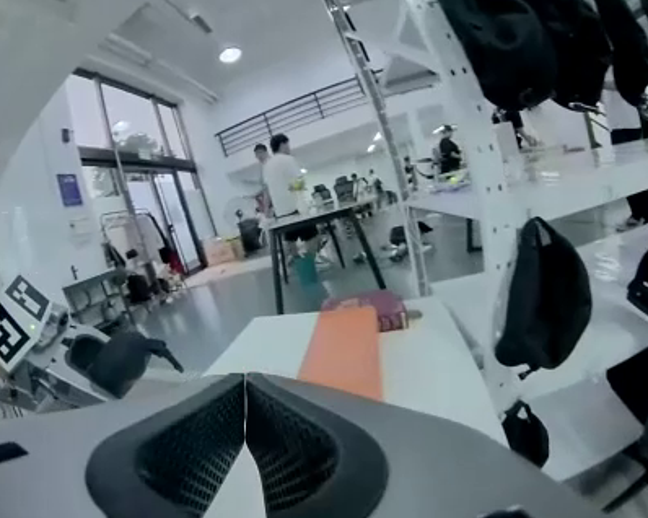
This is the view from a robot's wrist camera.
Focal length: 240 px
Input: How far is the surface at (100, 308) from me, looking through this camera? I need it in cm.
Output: 207 cm.
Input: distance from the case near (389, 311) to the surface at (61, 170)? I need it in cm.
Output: 363 cm.
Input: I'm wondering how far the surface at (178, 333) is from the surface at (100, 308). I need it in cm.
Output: 124 cm.
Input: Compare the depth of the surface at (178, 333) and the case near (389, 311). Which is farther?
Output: The surface at (178, 333).
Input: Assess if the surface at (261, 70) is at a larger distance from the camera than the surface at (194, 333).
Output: Yes.
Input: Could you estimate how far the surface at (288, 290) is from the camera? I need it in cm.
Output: 249 cm.
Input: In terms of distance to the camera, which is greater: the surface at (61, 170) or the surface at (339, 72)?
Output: The surface at (339, 72).
